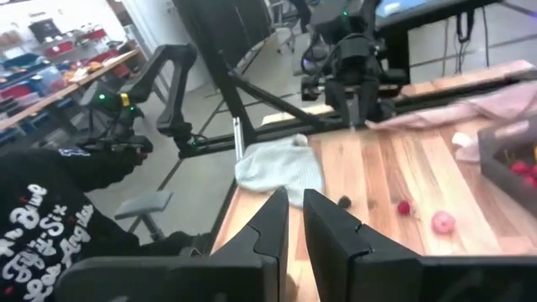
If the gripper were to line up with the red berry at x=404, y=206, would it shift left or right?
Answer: Right.
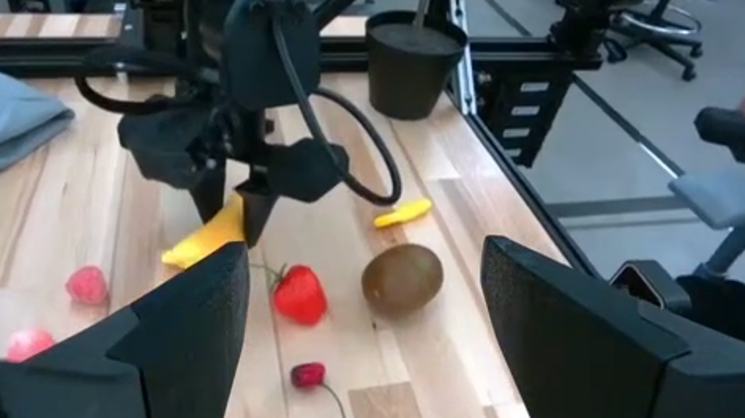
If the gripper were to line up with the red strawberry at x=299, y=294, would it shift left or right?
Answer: Left.
